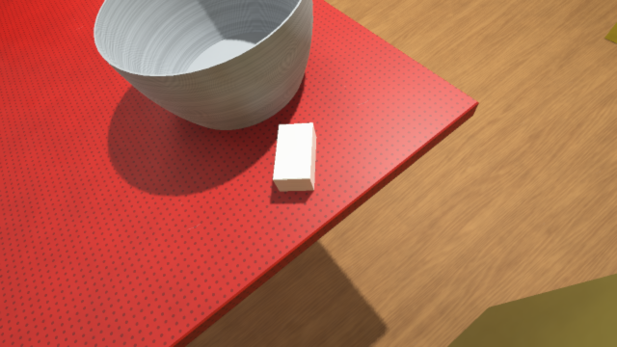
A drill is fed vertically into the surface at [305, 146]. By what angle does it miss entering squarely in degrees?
0
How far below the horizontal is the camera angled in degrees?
61
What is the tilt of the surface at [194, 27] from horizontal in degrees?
70
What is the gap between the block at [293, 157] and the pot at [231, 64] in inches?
1
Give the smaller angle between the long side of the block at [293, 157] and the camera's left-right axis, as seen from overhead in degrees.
87
